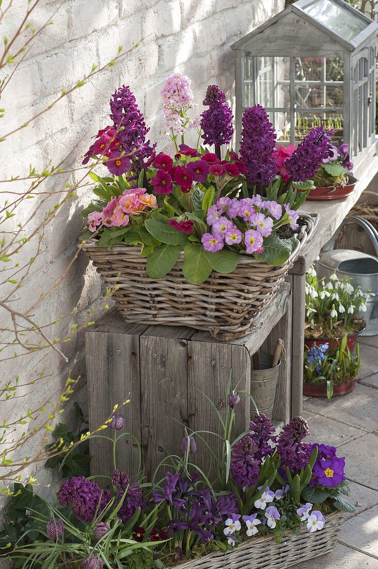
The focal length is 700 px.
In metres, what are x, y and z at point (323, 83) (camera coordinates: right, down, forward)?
(0.69, -1.03, 3.57)

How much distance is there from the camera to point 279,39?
3244 mm

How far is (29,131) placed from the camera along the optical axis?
1.90m

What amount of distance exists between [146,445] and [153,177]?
2.83 feet

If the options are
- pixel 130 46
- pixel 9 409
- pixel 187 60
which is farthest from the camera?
pixel 187 60

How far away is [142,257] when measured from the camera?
79.4 inches

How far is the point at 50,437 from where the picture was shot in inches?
85.5

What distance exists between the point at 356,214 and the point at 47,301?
2.97m

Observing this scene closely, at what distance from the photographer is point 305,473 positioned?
218 centimetres

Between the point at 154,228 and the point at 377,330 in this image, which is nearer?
the point at 154,228

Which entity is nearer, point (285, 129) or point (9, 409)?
point (9, 409)

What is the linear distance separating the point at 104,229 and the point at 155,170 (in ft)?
0.97

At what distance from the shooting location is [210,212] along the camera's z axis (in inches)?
76.9

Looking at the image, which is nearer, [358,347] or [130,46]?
[130,46]

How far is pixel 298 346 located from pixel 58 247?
1.14 m

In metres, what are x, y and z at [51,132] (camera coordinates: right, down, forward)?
(-0.40, -0.44, 2.02)

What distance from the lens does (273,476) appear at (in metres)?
2.14

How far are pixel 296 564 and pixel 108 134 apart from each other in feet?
4.97

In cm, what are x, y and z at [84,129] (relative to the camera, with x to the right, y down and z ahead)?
(-33, -49, 221)

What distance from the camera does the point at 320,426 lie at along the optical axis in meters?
3.12

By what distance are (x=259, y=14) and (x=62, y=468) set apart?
8.46 feet

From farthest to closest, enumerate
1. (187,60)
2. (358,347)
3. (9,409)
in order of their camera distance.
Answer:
(358,347)
(187,60)
(9,409)

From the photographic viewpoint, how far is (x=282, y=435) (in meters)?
2.21
